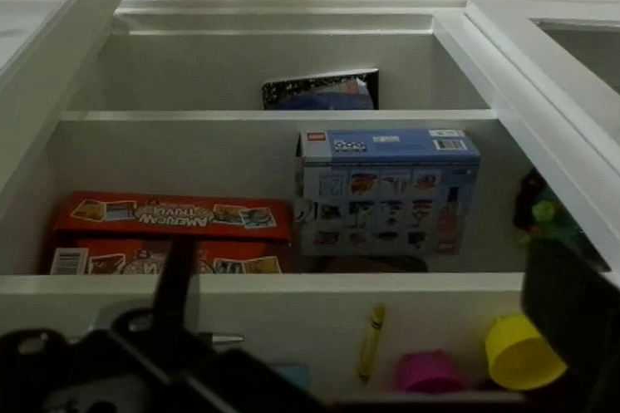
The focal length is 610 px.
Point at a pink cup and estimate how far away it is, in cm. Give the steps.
Position in the image: (430, 373)
Edges: (395, 372), (460, 372)
Span in pixels = 460 - 395 = 65 px
Actual span ≈ 5.1 cm
Depth = focal length · actual span / span in pixels = 610 · 5.1 / 65 = 47.9 cm
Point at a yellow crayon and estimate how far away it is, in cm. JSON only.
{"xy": [371, 342], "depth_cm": 48.9}
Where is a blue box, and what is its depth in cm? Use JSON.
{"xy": [387, 191], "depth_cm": 70.2}
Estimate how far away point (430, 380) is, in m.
0.473
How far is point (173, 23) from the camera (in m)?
0.981
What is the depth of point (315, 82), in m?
1.012
